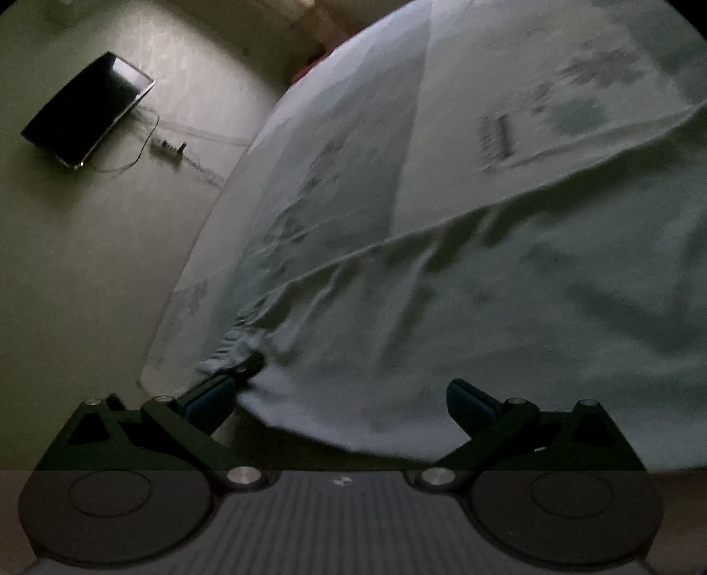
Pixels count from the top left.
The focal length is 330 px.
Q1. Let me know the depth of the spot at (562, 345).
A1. Around 16.6 cm

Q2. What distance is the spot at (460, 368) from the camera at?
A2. Around 21.0 cm

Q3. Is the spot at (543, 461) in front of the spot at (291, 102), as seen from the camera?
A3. Yes

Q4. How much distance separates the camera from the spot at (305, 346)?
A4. Around 33.6 cm

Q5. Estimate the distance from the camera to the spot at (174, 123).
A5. Around 154.5 cm

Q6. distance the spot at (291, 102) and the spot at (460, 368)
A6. Around 121.7 cm

